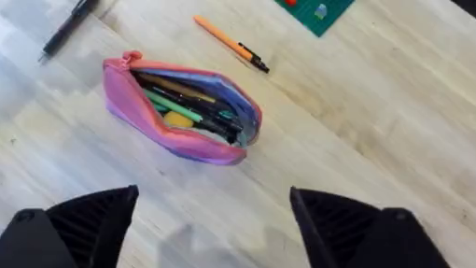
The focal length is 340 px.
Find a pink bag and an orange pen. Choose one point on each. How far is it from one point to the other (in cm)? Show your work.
Pink bag: at (190, 144), depth: about 42.5 cm
Orange pen: at (238, 47), depth: about 52.4 cm
Gap in the image plane: about 16.9 cm
Depth gap = 52.4 - 42.5 = 9.9 cm
Distance = sqrt(gap in the image plane^2 + depth gap^2) = sqrt(16.9^2 + 9.9^2) = 19.6 cm
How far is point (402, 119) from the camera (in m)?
0.526
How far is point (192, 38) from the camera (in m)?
0.531
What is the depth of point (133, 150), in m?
0.496
